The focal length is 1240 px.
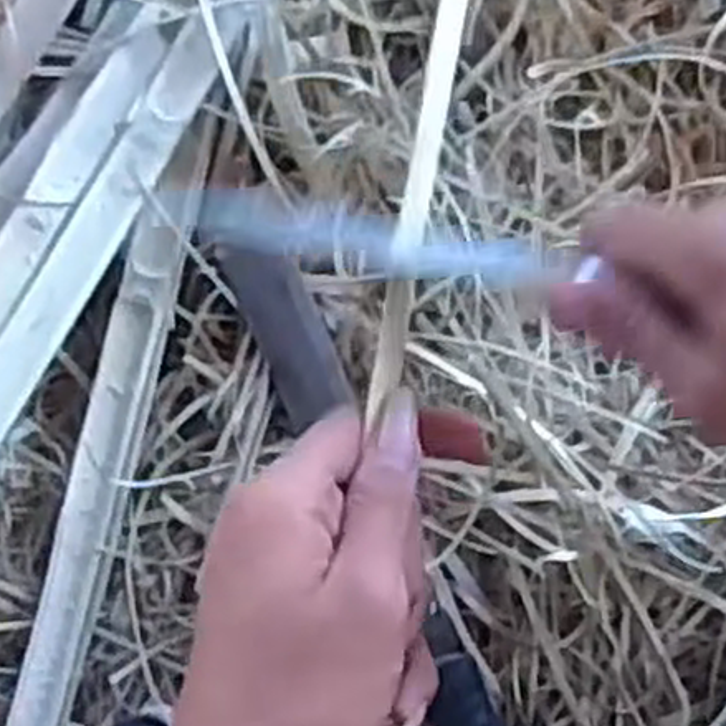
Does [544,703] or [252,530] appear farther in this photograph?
[544,703]

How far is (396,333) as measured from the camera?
37.8 centimetres

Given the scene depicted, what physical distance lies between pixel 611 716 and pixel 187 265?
33.4 cm

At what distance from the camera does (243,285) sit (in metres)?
0.697

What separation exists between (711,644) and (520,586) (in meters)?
0.109

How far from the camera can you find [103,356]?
685mm

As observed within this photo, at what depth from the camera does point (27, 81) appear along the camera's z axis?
71.7 centimetres

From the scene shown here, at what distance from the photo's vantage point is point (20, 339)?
65.9 centimetres

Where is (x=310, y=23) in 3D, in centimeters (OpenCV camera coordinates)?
(-2.5, -17.1, 67.4)

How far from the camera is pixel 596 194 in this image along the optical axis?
651mm

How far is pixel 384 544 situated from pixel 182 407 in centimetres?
37.3

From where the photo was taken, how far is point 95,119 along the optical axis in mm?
687

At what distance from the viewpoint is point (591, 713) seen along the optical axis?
63.6 cm

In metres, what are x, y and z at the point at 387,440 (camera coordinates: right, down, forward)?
(0.008, 0.024, 0.370)

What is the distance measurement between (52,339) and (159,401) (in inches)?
2.63

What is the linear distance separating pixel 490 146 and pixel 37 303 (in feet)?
0.807

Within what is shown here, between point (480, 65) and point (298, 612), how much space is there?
418 millimetres

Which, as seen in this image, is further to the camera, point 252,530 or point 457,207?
point 457,207

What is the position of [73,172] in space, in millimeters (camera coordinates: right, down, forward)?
(-148, -95, 676)

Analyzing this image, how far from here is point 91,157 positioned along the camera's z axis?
67.9 centimetres
